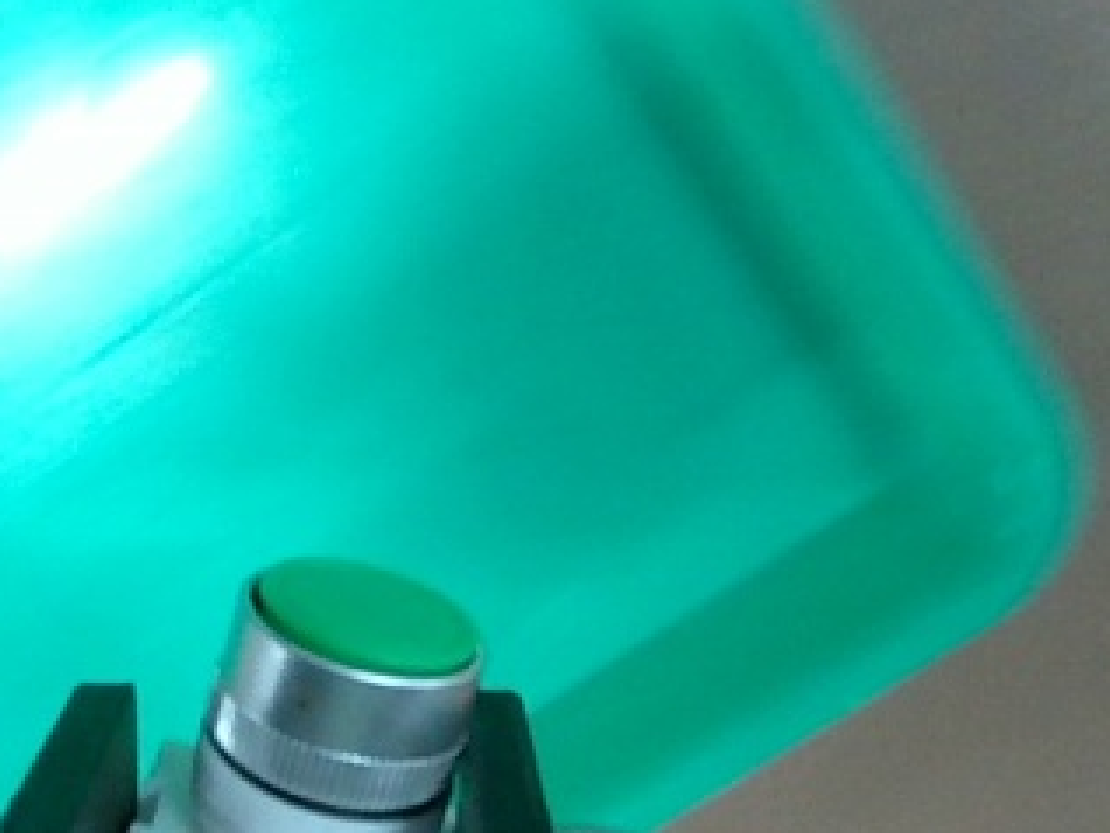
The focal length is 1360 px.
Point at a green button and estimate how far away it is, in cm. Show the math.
Pixel: (355, 614)
Edge pixels: (258, 591), (479, 646)
Size in pixels = √((479 - 258)² + (646 - 591)²) = 228 px
True size ≈ 2.4 cm
Distance = focal length × true size / size in pixels = 1360 × 2.4 / 228 = 14.3 cm
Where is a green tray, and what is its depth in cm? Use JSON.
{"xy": [131, 71], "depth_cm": 24.0}
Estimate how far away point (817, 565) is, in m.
0.25
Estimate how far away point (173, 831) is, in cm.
13.9
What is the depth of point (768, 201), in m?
0.24
